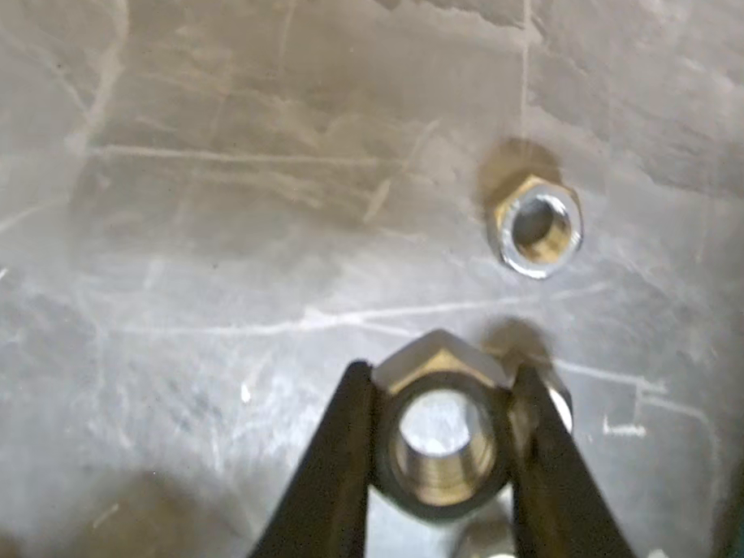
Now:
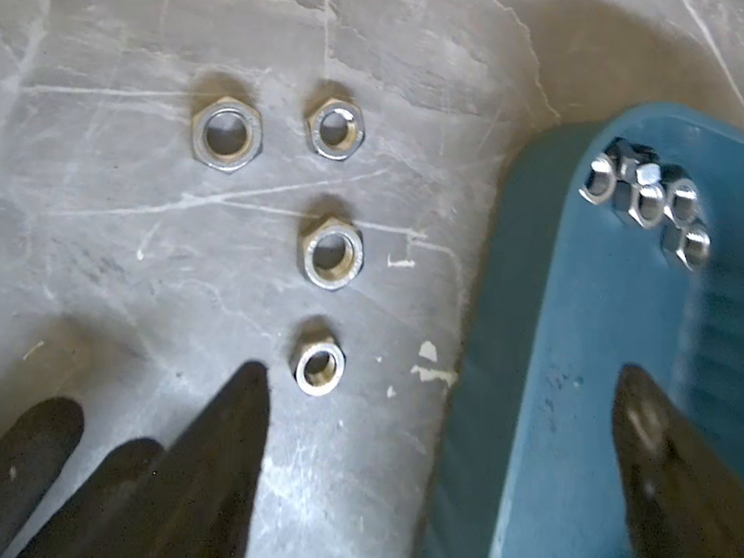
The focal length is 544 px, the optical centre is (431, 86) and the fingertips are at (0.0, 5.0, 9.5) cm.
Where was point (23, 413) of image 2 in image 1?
out of view
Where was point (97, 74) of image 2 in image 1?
[191, 129]
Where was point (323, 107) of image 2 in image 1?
[520, 191]
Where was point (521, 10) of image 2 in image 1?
out of view
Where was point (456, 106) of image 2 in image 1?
[728, 185]
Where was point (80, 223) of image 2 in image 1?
[166, 345]
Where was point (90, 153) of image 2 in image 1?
[180, 246]
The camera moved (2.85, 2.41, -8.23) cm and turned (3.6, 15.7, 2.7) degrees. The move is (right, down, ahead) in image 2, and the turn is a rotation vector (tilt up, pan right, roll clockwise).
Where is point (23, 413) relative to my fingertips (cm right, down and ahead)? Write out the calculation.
Same point in image 1: out of view, so can't triangulate
Estimated depth: about 16.0 cm
Right of the camera: about -12.1 cm
Down from the camera: about 9.0 cm
From the fingertips = (right, down, depth) - fingertips = (-12.1, 9.0, 16.0) - (0.0, 5.0, 9.5) = (-12.1, 4.0, 6.5) cm
Between the fingers? no
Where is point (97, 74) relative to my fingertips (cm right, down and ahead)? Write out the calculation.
Same point in image 1: (191, 129)
Lens distortion: small
Corrected for the turn = (191, 129) rotated by (-3.6, -15.7, -2.7) degrees = (-17, 193)
Parallax in y = 193 - 74 = 119 px
Pixels from centre = 193 - 86 = 107 px
Depth = (focal length * move down - pixels from centre * move ahead) / parallax = (544 * 2.41 - 107 * (-8.23)) / 119 = (1311.04 - (-880.61)) / 119 = 2191.65 / 119 = 18.4 cm
Right of the camera = (x - centre x) * depth / focal length = (97 - 431) * 18.4 / 544 = -11.3 cm
Down from the camera = (y - centre y) * depth / focal length = (74 - 86) * 18.4 / 544 = -0.4 cm
From the fingertips = (right, down, depth) - fingertips = (-11.3, -0.4, 18.4) - (0.0, 5.0, 9.5) = (-11.3, -5.4, 8.9) cm
Between the fingers? no
